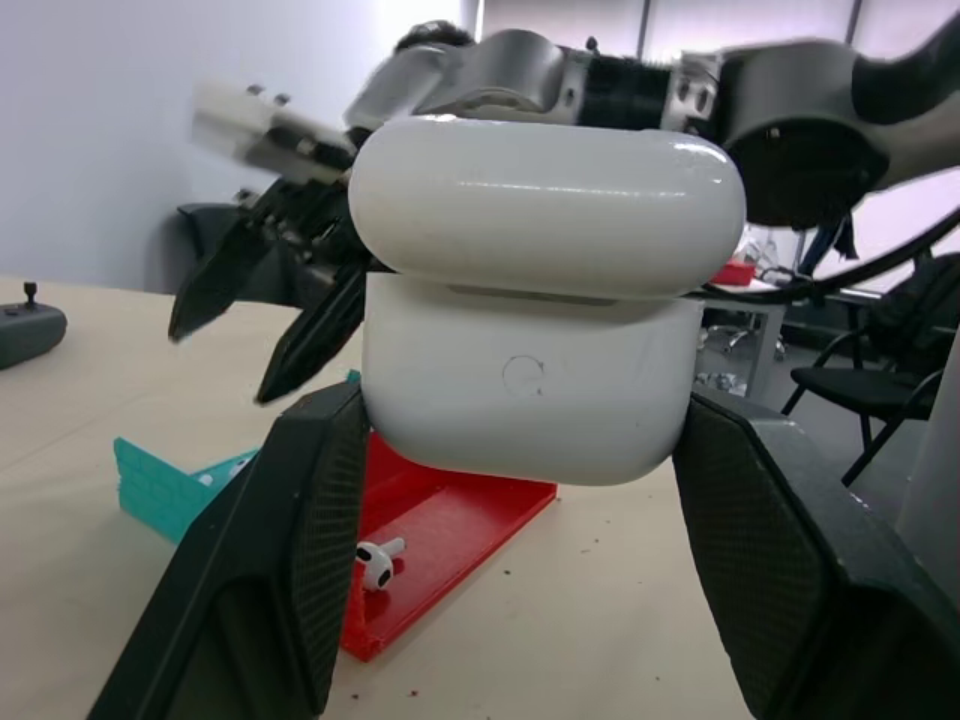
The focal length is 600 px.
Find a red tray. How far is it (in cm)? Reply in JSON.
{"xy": [455, 518], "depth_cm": 29.5}
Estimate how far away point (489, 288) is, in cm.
8.5
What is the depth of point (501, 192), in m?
0.075
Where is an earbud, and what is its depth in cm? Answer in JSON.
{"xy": [375, 555], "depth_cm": 22.9}
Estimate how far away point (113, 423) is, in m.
0.367
